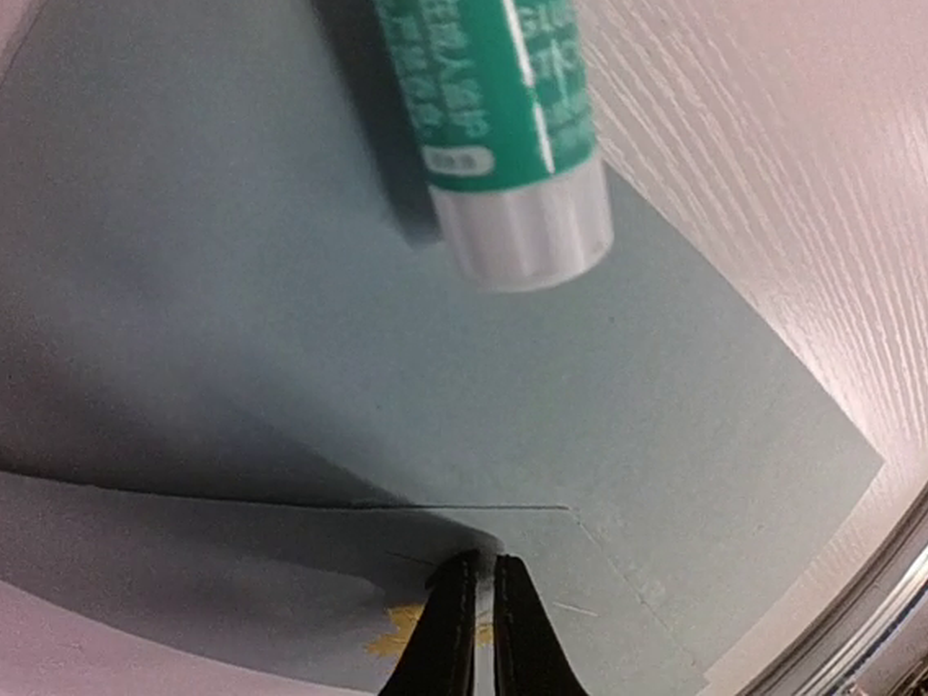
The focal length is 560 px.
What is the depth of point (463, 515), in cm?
8.9
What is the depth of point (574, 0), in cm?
6.7
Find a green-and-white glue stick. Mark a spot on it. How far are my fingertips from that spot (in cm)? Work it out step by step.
Where the fingertips would meet: pixel (486, 582), depth ≈ 9.3 cm
Green-and-white glue stick: pixel (476, 10), depth ≈ 4.3 cm
Ahead = object depth − fingertip depth = 4.3 − 9.3 = -5.0 cm
Right of the fingertips ≈ -0.1 cm
Down from the fingertips ≈ -7.7 cm
Total distance = √(ahead² + right² + down²) = √((-5.0)² + (-0.1)² + (-7.7)²) = 9.2 cm
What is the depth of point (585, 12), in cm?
6.8
